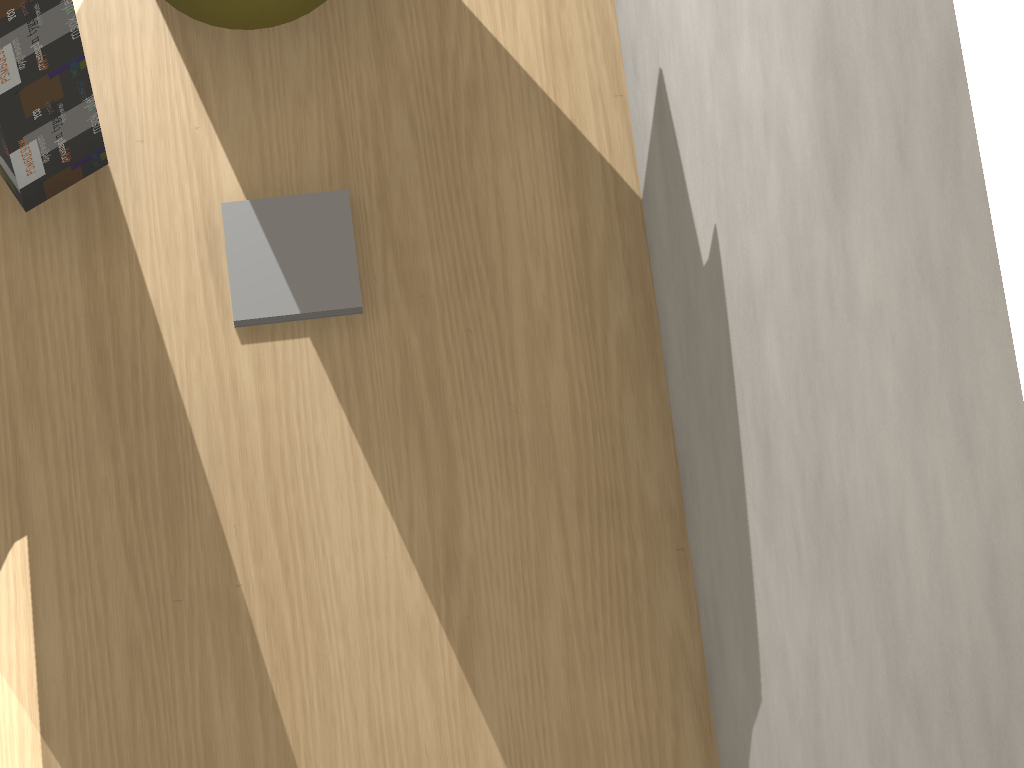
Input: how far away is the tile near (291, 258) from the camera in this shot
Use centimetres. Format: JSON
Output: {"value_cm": 126.4}
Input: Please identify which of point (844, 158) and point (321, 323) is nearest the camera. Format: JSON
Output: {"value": "point (844, 158)"}
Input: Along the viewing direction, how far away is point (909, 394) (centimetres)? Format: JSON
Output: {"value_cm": 74.5}
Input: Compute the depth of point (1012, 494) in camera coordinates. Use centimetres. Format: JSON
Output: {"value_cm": 64.4}
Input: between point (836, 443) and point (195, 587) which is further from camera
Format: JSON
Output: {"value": "point (195, 587)"}
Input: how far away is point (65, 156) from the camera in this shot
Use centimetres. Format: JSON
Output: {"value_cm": 125.5}
